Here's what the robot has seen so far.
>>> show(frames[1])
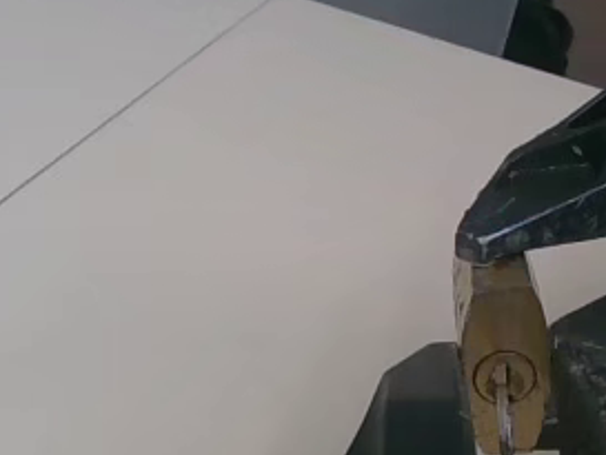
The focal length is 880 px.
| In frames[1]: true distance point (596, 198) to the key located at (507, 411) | 28 mm |
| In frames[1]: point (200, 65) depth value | 494 mm |
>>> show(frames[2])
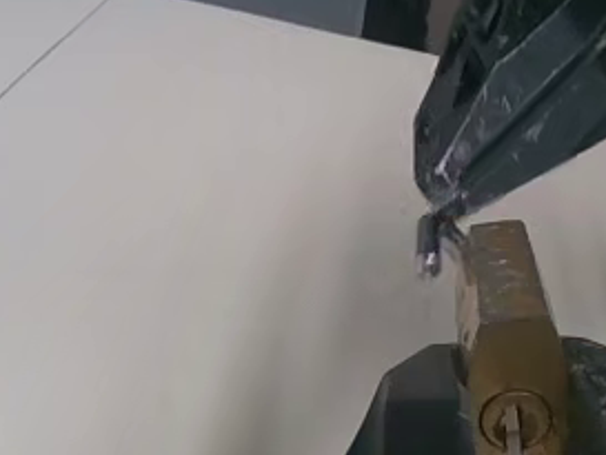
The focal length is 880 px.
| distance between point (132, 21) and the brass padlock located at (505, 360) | 502 mm |
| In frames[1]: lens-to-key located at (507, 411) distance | 98 mm |
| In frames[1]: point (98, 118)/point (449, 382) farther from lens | point (98, 118) |
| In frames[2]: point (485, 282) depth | 98 mm |
